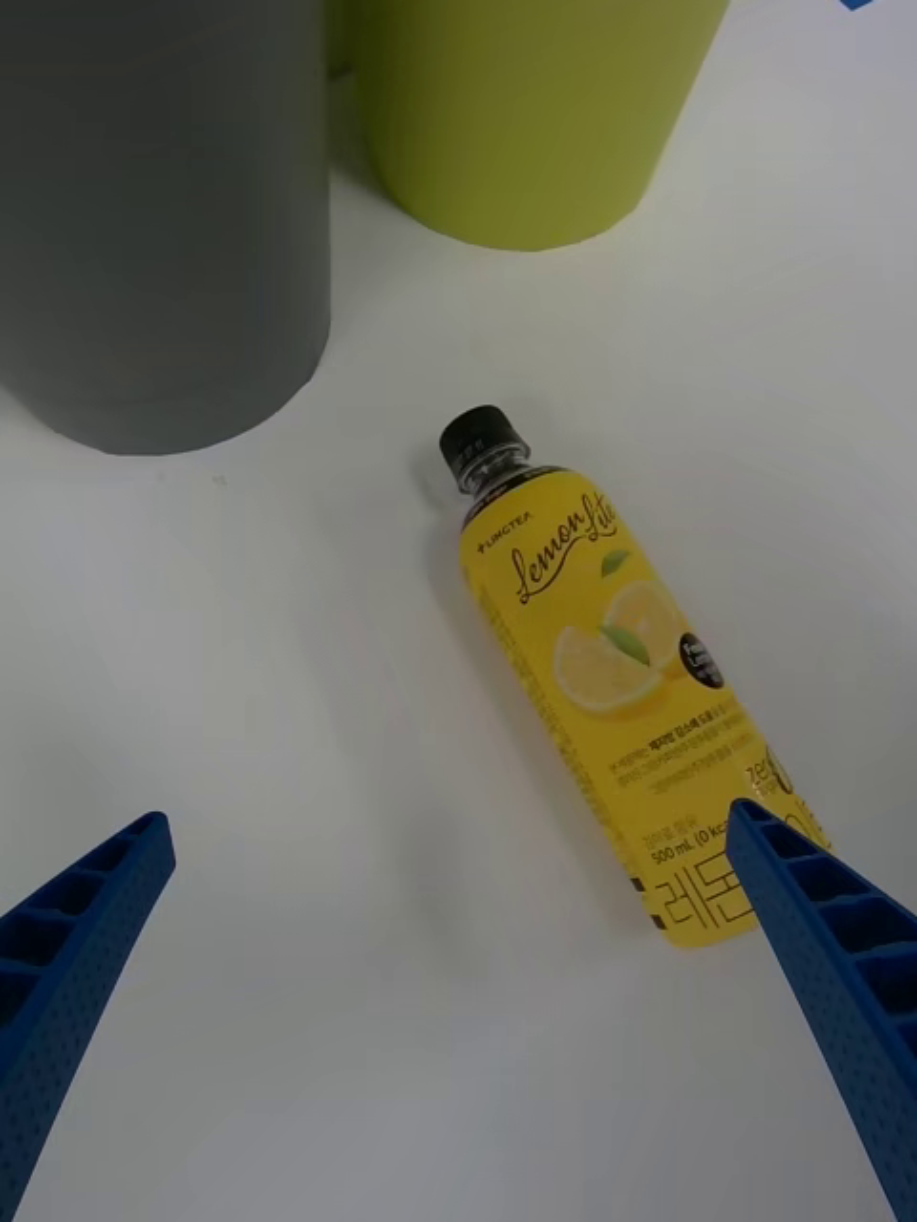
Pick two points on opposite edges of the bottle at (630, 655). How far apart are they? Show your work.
Actual size ≈ 5.8 cm
Edge pixels: (540, 713), (684, 621)
Apparent size = √((684 - 540)² + (713 - 621)²) = 171 px
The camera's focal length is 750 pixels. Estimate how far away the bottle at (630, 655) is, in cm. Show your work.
Distance = focal length × actual size / apparent size = 750 × 5.8 / 171 = 25.4 cm
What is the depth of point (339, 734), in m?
0.293
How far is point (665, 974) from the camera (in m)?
0.268
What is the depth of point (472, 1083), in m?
0.254
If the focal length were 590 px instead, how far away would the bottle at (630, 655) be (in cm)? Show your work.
Distance = focal length × actual size / apparent size = 590 × 5.8 / 171 = 20.0 cm
